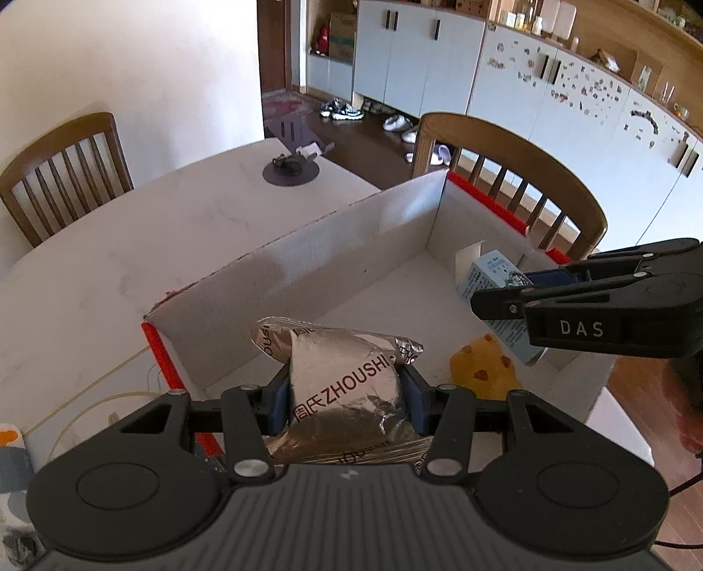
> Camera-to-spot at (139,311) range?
About 29.5 cm
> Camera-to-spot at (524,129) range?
About 144.9 cm
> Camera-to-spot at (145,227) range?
About 37.2 cm
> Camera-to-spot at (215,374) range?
About 24.7 cm
